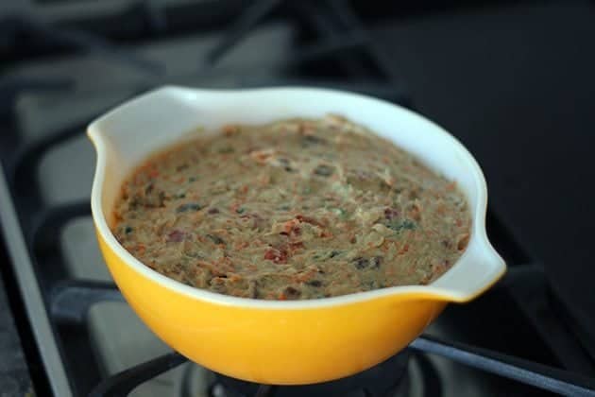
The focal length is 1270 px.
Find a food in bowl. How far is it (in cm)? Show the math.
Location: (291, 211)
Opposite edges: (115, 208), (469, 216)
Span in pixels = √((469 - 115)² + (216 - 208)²) = 354 px
True span ≈ 20.8 cm
Distance = focal length · true span / span in pixels = 1270 · 20.8 / 354 = 74.6 cm
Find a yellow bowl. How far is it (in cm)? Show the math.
Location: (280, 322)
Opposite edges: (93, 181), (473, 297)
Span in pixels = √((473 - 93)² + (297 - 181)²) = 397 px
True span ≈ 20.9 cm
Distance = focal length · true span / span in pixels = 1270 · 20.9 / 397 = 66.9 cm
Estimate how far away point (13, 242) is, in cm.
81.3
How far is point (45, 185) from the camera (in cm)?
94.4
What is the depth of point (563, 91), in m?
1.01
